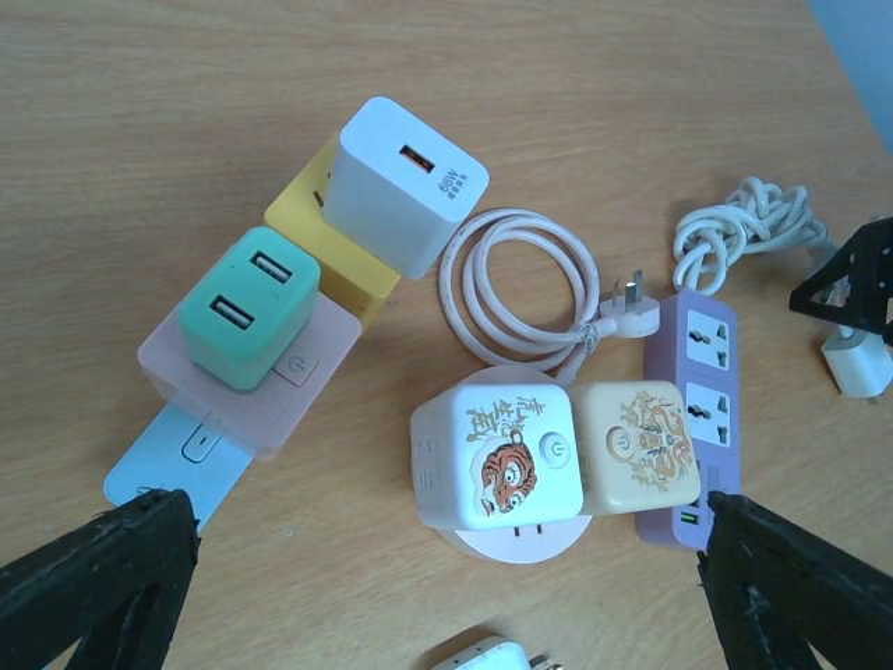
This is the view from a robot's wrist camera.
Which sideways nudge to the pink block seen at column 258, row 419 is the risky one with the white adapter seen at column 405, row 187 nearby, left or right from the camera's view?
Answer: right
If every pixel's x is replaced by image width minus x, does the pink block seen at column 258, row 419 then sit to the left or right of the white adapter seen at column 405, row 187?
Answer: right
Trimming one side off the image so that the green adapter seen at column 240, row 317 is cut out, which side goes, the left or right?
Answer: left
If this photo were rotated 180 degrees, which would then sit nearer the bottom edge, the green adapter seen at column 240, row 317 or the pink block seen at column 258, row 419?
Answer: the green adapter
